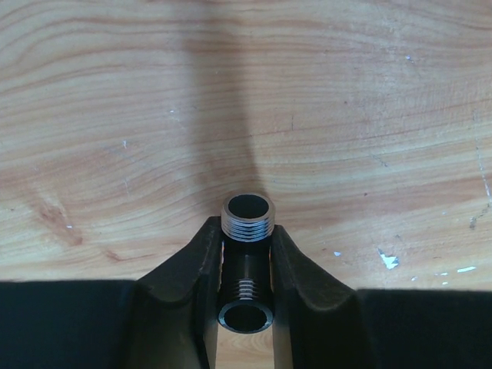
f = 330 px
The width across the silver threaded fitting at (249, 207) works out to 2.0 centimeters.
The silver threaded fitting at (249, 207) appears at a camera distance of 12.9 centimeters.
